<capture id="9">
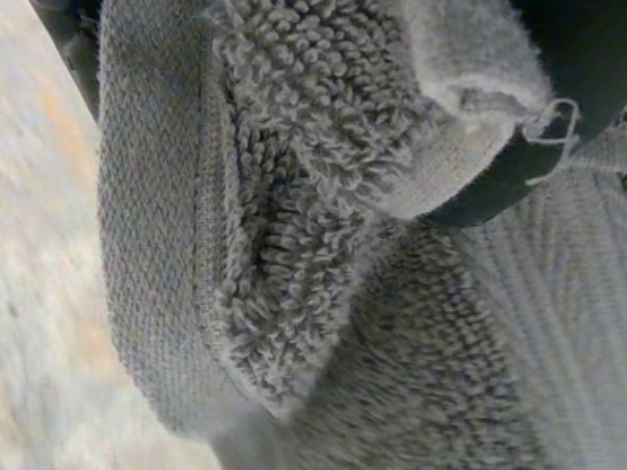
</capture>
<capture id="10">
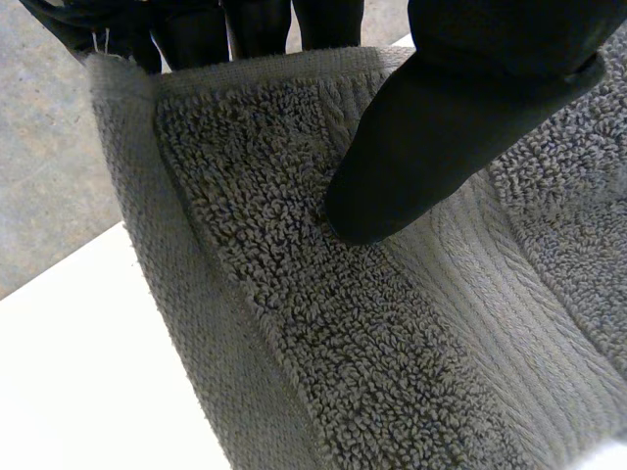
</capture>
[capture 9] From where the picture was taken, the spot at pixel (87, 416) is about 532 mm away.
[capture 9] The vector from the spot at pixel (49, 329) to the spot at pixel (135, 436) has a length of 117 mm.
